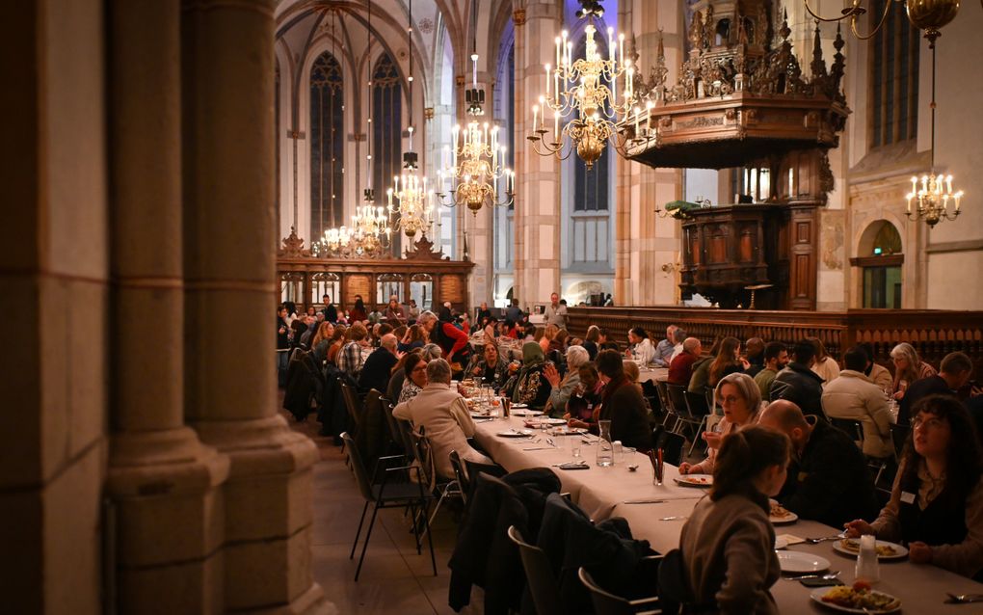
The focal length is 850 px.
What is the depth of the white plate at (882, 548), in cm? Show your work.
Opposite edges: (833, 543), (907, 555)
Real size ~ 27.8 cm
Size in pixels = sqrt((907 - 833)**2 + (555 - 543)**2) = 75 px
Distance from the camera = focal length * real size / size in pixels = 850 * 27.8 / 75 = 315.1 cm
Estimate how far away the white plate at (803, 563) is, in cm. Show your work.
Opposite edges: (778, 561), (830, 565)
Real size ~ 18.5 cm
Size in pixels = sqrt((830 - 778)**2 + (565 - 561)**2) = 52 px
Distance from the camera = focal length * real size / size in pixels = 850 * 18.5 / 52 = 302.4 cm
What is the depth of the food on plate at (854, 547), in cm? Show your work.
Opposite edges: (838, 541), (898, 551)
Real size ~ 22.3 cm
Size in pixels = sqrt((898 - 838)**2 + (551 - 541)**2) = 61 px
Distance from the camera = focal length * real size / size in pixels = 850 * 22.3 / 61 = 310.7 cm
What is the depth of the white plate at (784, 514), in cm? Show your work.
Opposite edges: (769, 500), (798, 520)
Real size ~ 14.5 cm
Size in pixels = sqrt((798 - 769)**2 + (520 - 500)**2) = 35 px
Distance from the camera = focal length * real size / size in pixels = 850 * 14.5 / 35 = 352.1 cm
